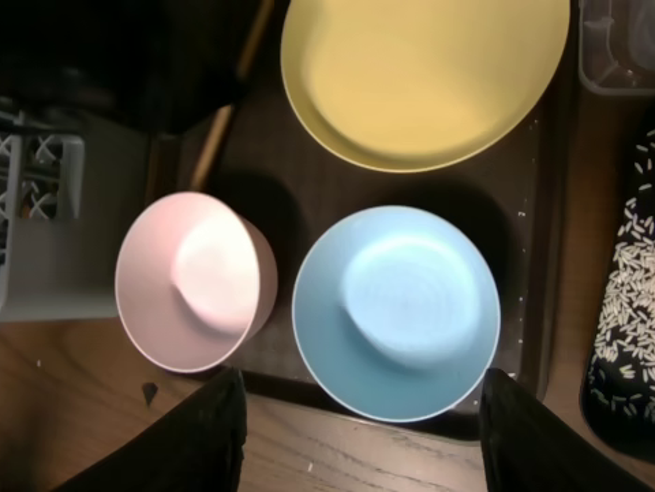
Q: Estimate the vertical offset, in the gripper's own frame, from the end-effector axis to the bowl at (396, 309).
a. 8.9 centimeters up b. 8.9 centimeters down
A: b
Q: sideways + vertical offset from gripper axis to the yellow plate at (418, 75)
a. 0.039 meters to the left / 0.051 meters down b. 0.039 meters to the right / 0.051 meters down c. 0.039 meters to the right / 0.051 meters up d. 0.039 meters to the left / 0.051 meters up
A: c
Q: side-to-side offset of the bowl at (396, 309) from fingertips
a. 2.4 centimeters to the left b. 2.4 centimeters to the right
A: b
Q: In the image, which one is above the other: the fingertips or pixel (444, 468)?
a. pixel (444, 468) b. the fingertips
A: b
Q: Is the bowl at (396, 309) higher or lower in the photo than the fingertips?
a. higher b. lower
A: a
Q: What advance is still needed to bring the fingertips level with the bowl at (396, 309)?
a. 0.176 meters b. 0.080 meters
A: a
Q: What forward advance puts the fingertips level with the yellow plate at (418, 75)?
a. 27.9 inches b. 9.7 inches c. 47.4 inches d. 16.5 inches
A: b
